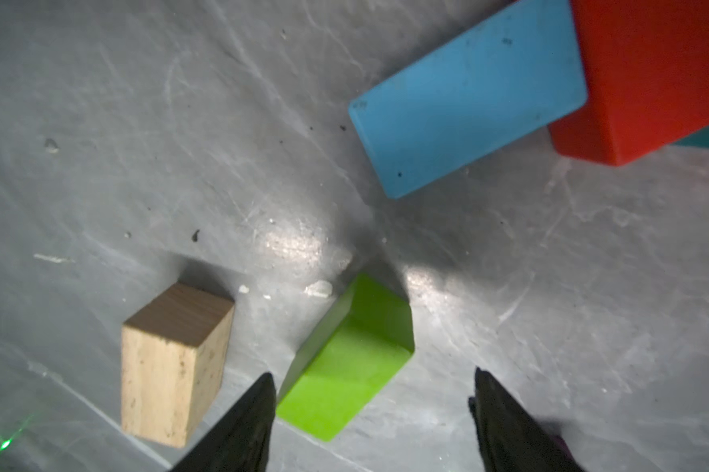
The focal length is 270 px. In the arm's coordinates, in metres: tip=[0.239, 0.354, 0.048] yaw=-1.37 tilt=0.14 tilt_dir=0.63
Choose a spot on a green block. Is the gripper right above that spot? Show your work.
Green block: pixel (346, 361)
Spot straight below the gripper: (365, 370)
Gap right in the image ≈ -0.007 m
Gap up in the image ≈ 0.004 m
Image right, in the arm's axes = (cos(yaw), sin(yaw)) = (cos(-1.37), sin(-1.37)) = (0.199, -0.980)
Image up, in the arm's axes = (-sin(yaw), cos(yaw)) = (0.980, 0.199)
Move = gap right × image right + gap up × image up = -0.007 × (0.199, -0.980) + 0.004 × (0.980, 0.199) = (0.003, 0.008) m
Goal = tip + move = (0.239, 0.354) + (0.003, 0.008) = (0.242, 0.362) m
Length of the move = √(0.003² + 0.008²) = 0.009 m
Lined up (within 0.02 m)? 0.009 < 0.02, so yes
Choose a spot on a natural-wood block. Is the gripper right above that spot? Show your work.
Natural-wood block: pixel (172, 361)
Spot straight below the gripper: (365, 370)
Gap right in the image ≈ -0.078 m
Gap up in the image ≈ -0.001 m
Image right, in the arm's axes = (cos(yaw), sin(yaw)) = (cos(-1.37), sin(-1.37)) = (0.199, -0.980)
Image up, in the arm's axes = (-sin(yaw), cos(yaw)) = (0.980, 0.199)
Move = gap right × image right + gap up × image up = -0.078 × (0.199, -0.980) + (-0.001) × (0.980, 0.199) = (-0.017, 0.076) m
Goal = tip + move = (0.239, 0.354) + (-0.017, 0.076) = (0.222, 0.430) m
Length of the move = √((-0.017)² + 0.076²) = 0.078 m
Lined up (within 0.02 m)? 0.078 ≥ 0.02, so no
